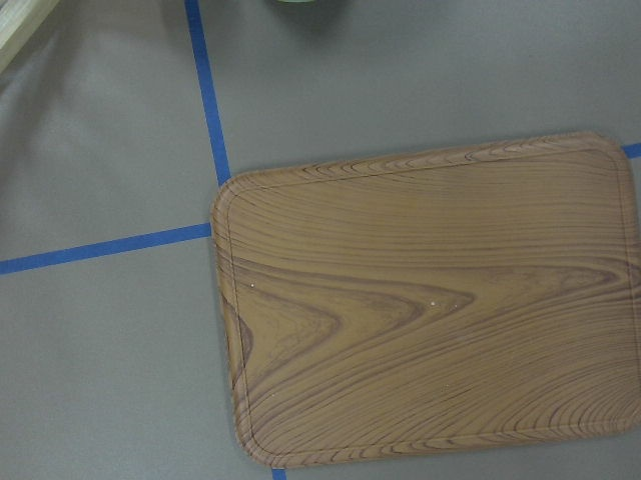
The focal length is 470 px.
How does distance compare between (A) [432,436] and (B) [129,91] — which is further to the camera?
(B) [129,91]

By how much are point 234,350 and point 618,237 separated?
284 mm

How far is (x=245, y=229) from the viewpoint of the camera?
1.099ft

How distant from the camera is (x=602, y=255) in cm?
32.4

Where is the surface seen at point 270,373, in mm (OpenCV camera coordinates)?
(-36, 94, 334)

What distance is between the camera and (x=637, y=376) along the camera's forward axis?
1.073 ft

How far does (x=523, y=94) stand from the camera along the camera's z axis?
0.341 metres

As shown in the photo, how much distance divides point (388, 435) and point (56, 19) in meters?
0.395

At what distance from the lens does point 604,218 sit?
32.6cm

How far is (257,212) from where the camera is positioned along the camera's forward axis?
0.334 metres

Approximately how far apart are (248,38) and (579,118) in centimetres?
25.0

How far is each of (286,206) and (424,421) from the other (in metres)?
0.179

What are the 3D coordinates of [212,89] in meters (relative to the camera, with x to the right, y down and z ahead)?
(-0.081, -0.115, 0.349)

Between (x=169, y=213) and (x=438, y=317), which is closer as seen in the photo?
(x=438, y=317)

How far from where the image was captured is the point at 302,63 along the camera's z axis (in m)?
0.347

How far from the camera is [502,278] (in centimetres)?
32.5

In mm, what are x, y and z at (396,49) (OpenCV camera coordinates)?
(56, -143, 345)

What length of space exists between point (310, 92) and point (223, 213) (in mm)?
111

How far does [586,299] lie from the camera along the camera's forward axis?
32.3 centimetres

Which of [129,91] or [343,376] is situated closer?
[343,376]
